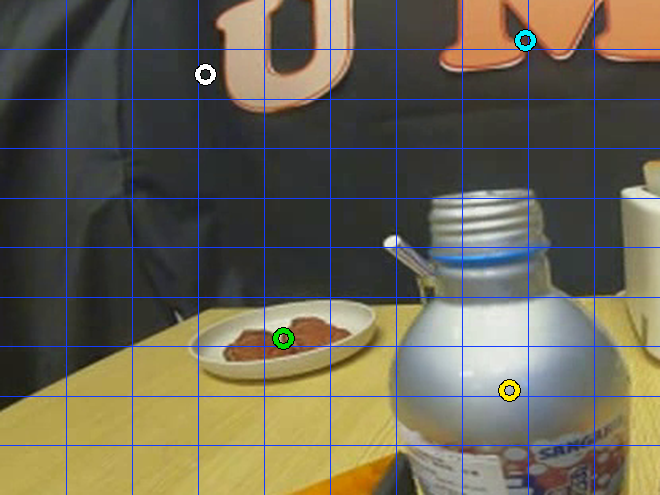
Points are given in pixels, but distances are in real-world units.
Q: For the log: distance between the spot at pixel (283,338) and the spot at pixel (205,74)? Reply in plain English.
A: Somewhere around 30.3 inches.
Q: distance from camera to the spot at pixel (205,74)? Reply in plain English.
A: 42.5 inches or so.
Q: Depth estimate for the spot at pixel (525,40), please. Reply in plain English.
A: Around 27.0 inches.
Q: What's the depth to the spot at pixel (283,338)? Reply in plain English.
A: About 23.2 inches.
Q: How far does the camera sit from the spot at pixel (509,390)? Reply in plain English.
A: I'd estimate 4.6 inches.
